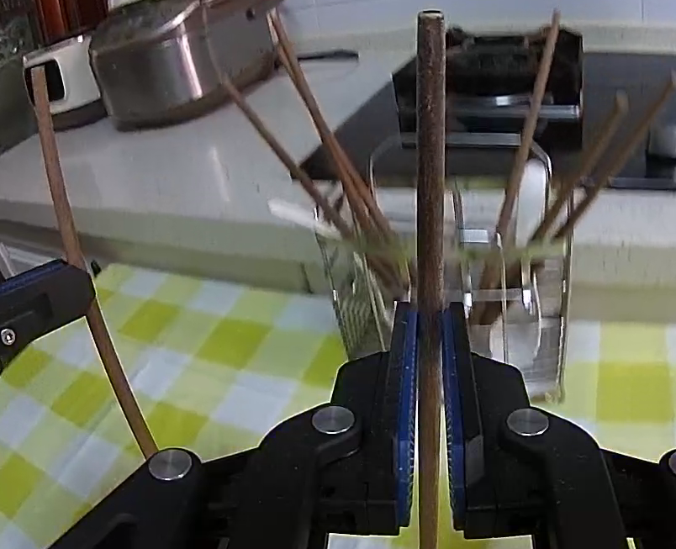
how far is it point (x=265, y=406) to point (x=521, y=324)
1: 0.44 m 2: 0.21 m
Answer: 2: 0.21 m
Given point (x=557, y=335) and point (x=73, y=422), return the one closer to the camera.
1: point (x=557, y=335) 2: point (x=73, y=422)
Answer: 1: point (x=557, y=335)
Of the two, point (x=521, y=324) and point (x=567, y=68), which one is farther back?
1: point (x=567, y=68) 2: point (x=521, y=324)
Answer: 1: point (x=567, y=68)
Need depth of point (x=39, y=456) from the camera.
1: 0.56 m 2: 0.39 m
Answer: 2: 0.39 m
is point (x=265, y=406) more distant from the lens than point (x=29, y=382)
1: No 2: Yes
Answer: 1: No
